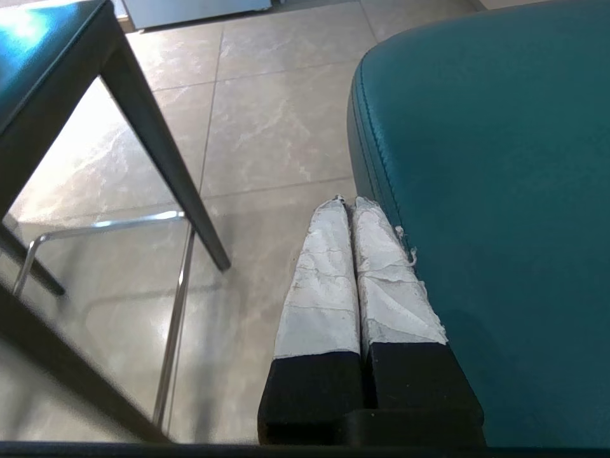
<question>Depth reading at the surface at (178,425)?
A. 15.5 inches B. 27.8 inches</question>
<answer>B</answer>
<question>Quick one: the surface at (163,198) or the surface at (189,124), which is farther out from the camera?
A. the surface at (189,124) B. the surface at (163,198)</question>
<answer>A</answer>
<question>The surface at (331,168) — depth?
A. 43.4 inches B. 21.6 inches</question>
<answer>A</answer>
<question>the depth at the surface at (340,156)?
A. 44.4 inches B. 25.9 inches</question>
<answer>A</answer>
